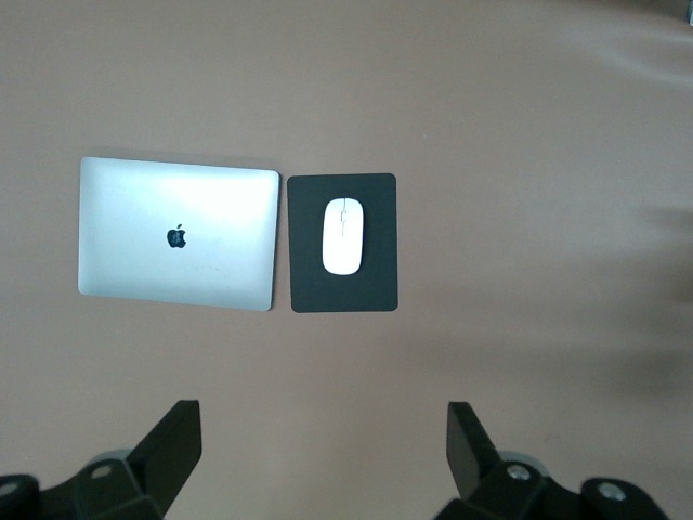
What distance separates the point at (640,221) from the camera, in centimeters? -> 62.8
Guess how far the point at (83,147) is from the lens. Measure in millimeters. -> 640
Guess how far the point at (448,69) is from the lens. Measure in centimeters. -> 61.7
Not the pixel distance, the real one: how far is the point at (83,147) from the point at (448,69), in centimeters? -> 56.6
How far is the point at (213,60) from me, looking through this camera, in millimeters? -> 624
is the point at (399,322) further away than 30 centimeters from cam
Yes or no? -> Yes.
